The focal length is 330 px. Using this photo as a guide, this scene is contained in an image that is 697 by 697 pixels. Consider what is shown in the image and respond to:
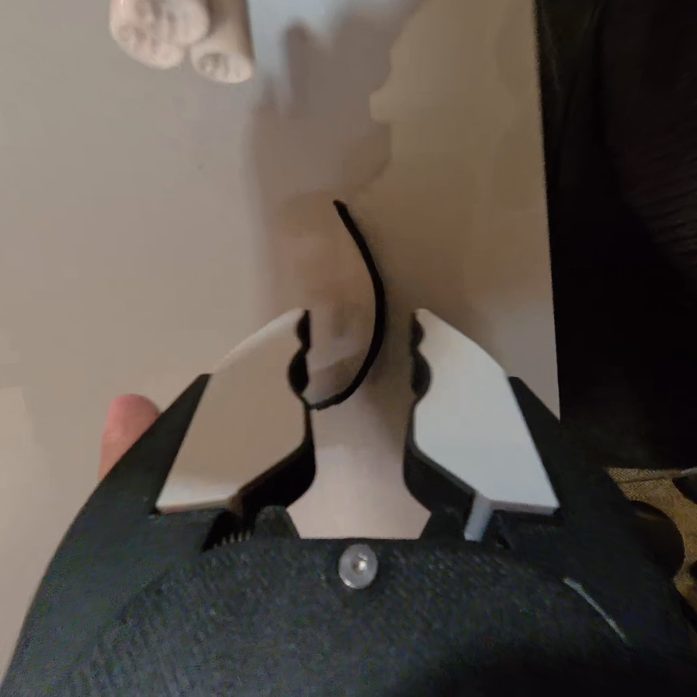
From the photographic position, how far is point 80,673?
43 mm

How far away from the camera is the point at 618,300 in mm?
190

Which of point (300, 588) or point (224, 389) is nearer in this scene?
point (300, 588)

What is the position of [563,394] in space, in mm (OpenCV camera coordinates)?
(155, 33, 233)

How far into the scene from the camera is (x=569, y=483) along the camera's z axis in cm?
6.5

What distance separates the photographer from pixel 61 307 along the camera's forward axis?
0.207m

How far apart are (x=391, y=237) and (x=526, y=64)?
9.6cm

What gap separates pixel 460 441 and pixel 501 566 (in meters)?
0.027

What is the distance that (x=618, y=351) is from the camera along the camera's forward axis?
0.206 metres

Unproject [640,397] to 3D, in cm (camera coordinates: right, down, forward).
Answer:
(19.6, 3.2, 21.4)

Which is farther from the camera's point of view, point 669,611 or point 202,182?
point 202,182

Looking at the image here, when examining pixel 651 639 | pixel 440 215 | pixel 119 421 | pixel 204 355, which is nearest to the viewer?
pixel 651 639

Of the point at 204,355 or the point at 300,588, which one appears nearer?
the point at 300,588

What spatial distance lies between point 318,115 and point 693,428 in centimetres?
30.2

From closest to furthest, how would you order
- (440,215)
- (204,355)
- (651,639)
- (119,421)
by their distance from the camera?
(651,639) → (119,421) → (440,215) → (204,355)

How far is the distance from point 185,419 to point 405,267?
0.124 metres

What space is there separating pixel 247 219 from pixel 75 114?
0.111m

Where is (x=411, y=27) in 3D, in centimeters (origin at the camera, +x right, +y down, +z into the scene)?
(3.0, -15.0, 14.9)

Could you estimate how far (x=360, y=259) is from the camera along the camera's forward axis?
0.561 ft

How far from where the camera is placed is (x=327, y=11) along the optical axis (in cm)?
15.4

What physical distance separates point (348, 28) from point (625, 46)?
0.141 meters

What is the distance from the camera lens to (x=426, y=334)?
11.0 centimetres

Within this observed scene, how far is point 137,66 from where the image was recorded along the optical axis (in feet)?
0.573
